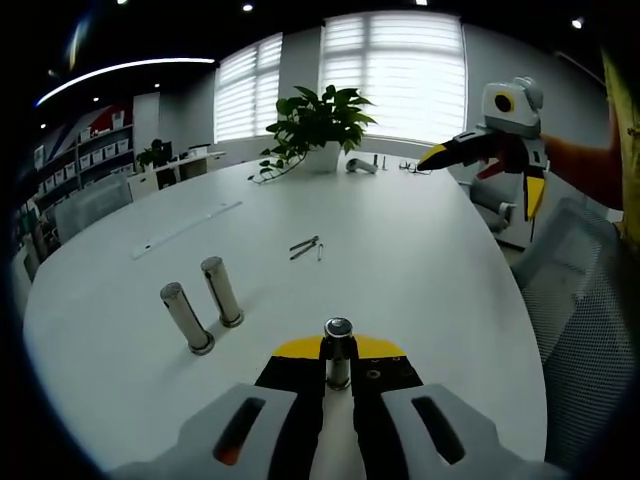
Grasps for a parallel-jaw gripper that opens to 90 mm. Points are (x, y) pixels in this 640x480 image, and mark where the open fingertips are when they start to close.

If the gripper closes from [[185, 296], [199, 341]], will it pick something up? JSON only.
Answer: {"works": true}

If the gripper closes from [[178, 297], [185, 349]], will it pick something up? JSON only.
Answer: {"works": true}

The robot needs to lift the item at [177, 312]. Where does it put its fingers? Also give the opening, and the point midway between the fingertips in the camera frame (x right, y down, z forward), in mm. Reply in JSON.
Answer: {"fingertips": [[160, 330], [212, 305]], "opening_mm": 53, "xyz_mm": [-117, 59, 128]}

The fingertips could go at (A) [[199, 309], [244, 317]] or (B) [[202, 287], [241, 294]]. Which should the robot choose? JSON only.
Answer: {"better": "B", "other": "slips"}

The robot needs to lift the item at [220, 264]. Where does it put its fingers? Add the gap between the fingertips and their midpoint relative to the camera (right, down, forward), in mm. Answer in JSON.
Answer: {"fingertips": [[200, 299], [243, 283]], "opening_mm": 42, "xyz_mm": [-96, 41, 159]}

